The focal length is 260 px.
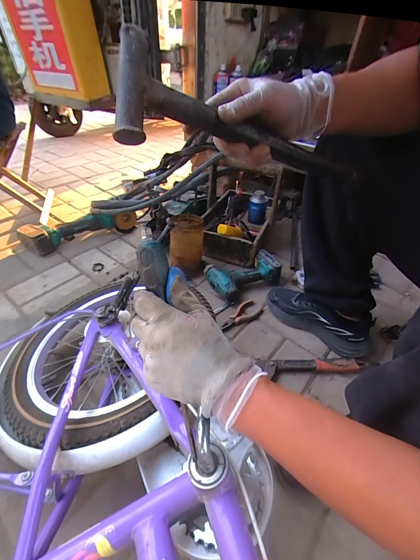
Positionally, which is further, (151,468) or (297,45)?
(297,45)

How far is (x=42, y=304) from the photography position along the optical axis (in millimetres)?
706

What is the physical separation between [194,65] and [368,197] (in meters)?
1.018

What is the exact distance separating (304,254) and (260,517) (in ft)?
1.563

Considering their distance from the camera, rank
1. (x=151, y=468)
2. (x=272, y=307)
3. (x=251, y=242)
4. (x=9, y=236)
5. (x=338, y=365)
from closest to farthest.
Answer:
(x=151, y=468) < (x=338, y=365) < (x=272, y=307) < (x=251, y=242) < (x=9, y=236)

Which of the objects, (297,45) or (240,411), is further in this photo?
(297,45)

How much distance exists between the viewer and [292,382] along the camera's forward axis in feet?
1.900

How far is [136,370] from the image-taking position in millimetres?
399

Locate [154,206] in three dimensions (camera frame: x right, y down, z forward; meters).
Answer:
(-0.167, -0.221, 0.794)

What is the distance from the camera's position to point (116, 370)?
519 mm

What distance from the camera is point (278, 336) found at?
2.204ft

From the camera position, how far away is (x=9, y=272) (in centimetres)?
77.4

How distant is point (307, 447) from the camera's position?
21.5cm

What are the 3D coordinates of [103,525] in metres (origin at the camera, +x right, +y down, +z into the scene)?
(-0.113, 0.262, 0.280)

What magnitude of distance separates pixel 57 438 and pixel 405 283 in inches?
38.67

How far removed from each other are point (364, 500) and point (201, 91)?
1485mm

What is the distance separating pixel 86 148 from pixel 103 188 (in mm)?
534

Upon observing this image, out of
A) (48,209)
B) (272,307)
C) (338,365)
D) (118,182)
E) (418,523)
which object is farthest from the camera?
(118,182)

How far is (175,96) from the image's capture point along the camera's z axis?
260mm

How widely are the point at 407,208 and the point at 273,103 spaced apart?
0.354 m

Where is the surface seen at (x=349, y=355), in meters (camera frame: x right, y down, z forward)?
(0.328, 0.178, 0.621)

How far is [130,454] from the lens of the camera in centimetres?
34.7

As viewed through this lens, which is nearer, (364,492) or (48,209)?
(364,492)
